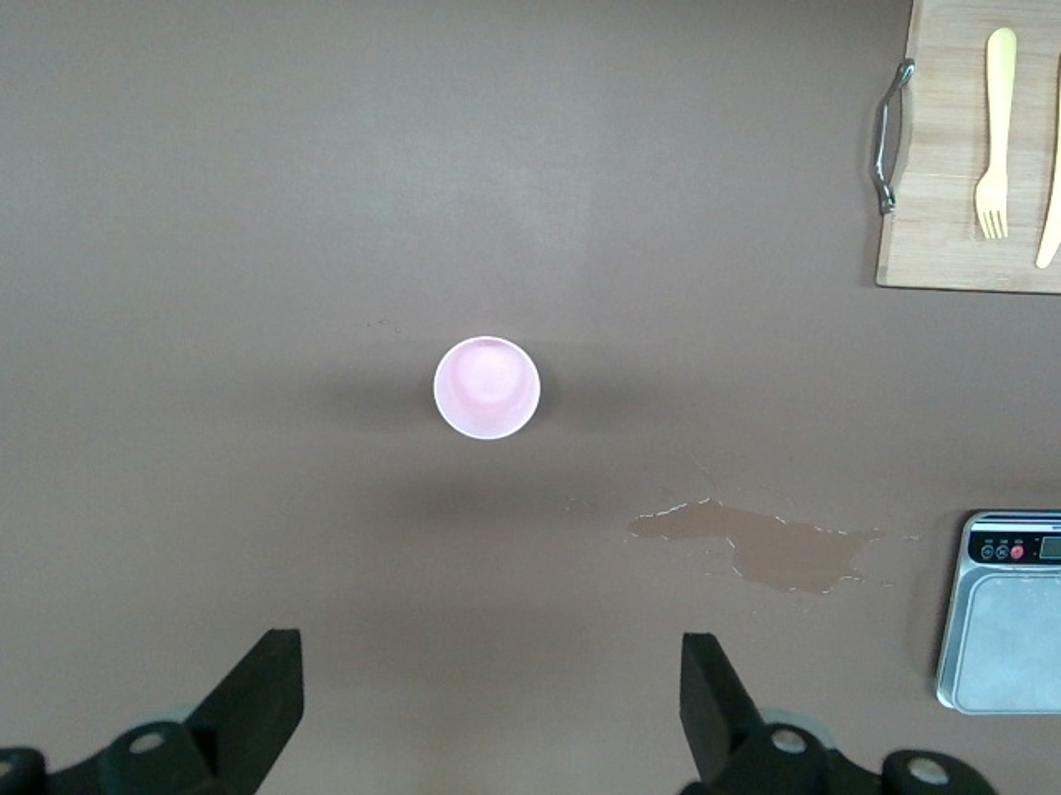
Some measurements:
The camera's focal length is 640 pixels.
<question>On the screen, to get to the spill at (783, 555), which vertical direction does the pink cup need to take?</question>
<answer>down</answer>
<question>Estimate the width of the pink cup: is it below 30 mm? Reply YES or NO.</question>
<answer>NO</answer>
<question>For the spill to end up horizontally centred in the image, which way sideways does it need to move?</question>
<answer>left</answer>
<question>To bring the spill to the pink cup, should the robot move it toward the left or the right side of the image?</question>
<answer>left</answer>
